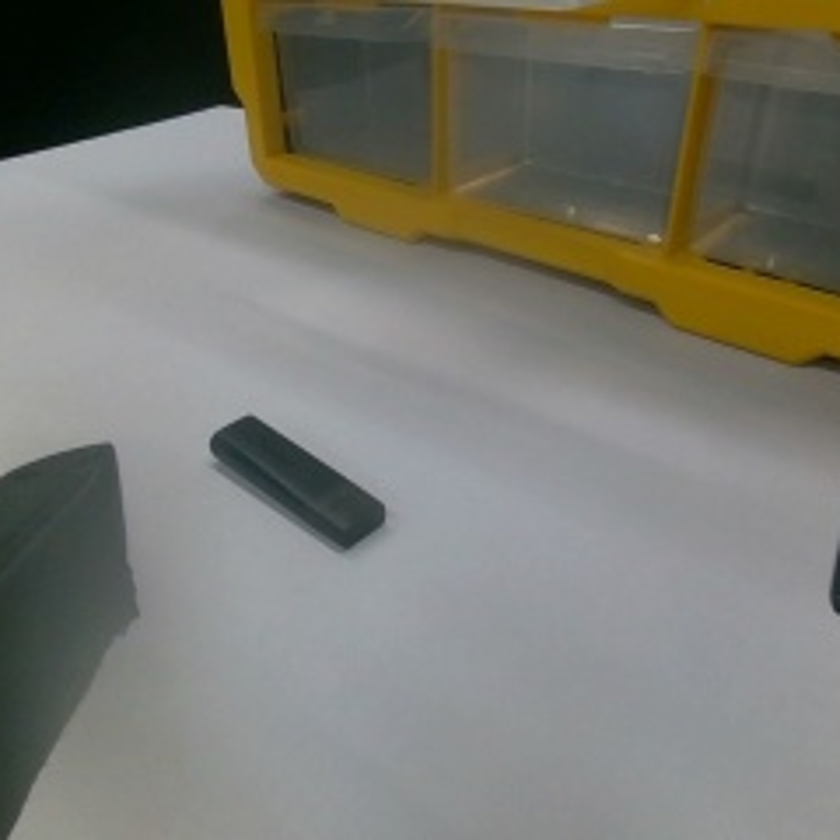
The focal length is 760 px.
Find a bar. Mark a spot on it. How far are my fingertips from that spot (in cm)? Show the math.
Where the fingertips would meet: pixel (472, 463), depth: about 11.2 cm
Bar: pixel (295, 481), depth: about 21.6 cm
Ahead = object depth - fingertip depth = 21.6 - 11.2 = 10.4 cm
Right of the fingertips: about -4.2 cm
Down from the fingertips: about 1.1 cm
Straight-line distance = sqrt(ahead^2 + right^2 + down^2) = sqrt(10.4^2 + (-4.2)^2 + 1.1^2) = 11.3 cm
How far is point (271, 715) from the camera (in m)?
0.164
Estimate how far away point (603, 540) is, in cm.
20.5
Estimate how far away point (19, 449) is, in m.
0.245
